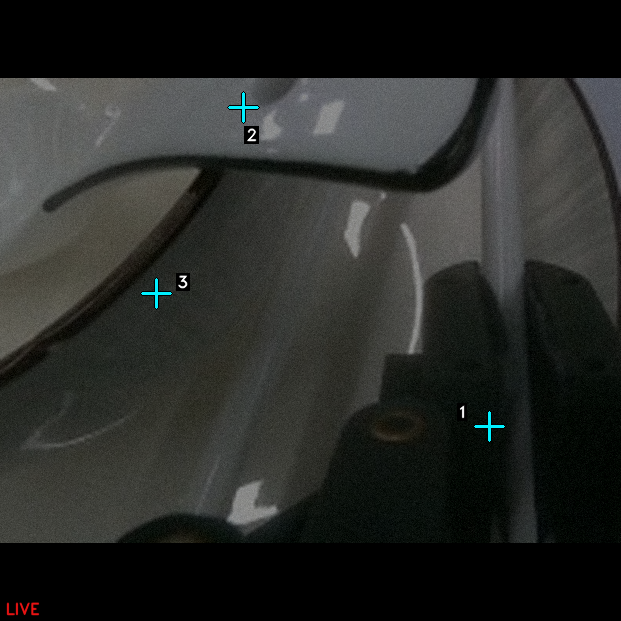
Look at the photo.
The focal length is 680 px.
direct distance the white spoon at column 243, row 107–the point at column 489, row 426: 4.4 centimetres
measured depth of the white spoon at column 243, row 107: 6.8 centimetres
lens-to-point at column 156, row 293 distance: 8.0 centimetres
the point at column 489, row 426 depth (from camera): 7.6 centimetres
